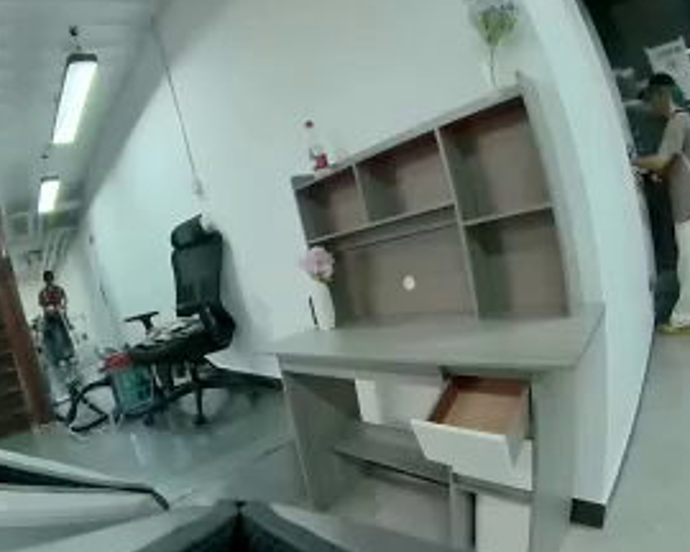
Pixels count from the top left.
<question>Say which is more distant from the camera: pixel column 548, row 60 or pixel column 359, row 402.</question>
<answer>pixel column 359, row 402</answer>
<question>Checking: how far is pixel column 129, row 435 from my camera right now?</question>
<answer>roughly 1.82 m</answer>
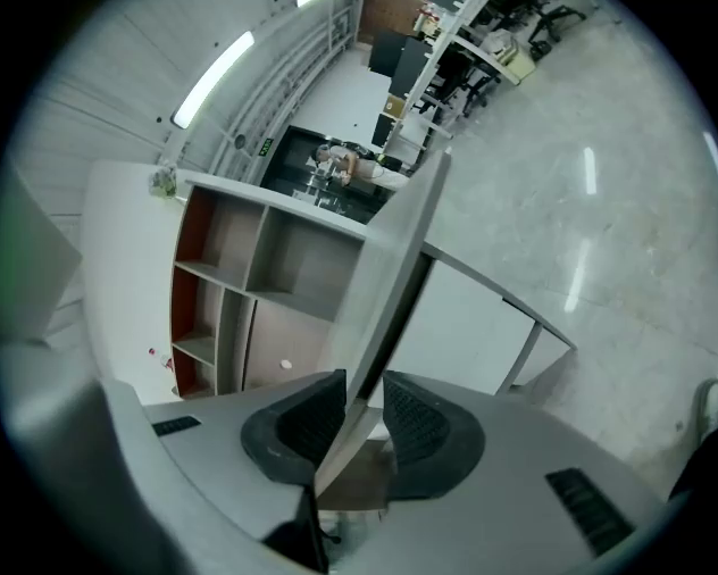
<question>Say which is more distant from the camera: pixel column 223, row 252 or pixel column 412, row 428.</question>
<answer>pixel column 223, row 252</answer>
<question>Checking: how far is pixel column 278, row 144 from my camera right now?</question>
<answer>roughly 2.61 m</answer>
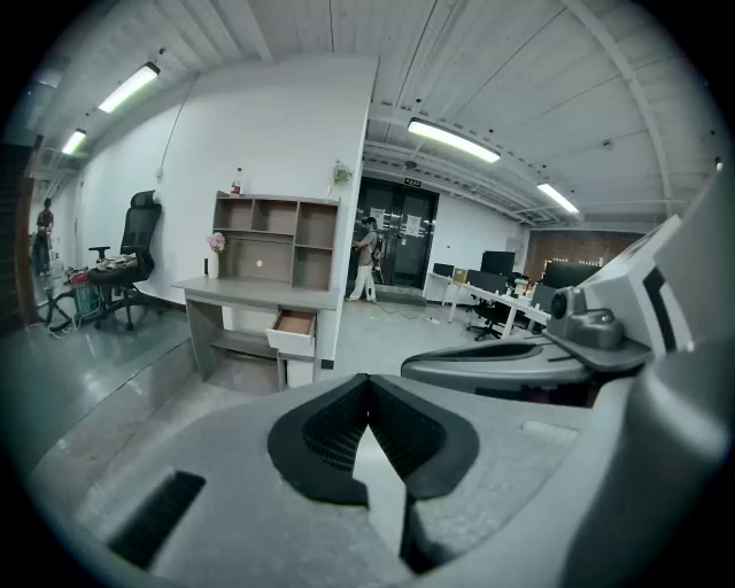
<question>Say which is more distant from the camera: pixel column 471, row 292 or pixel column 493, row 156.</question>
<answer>pixel column 471, row 292</answer>
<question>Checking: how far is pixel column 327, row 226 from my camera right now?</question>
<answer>roughly 1.13 m</answer>
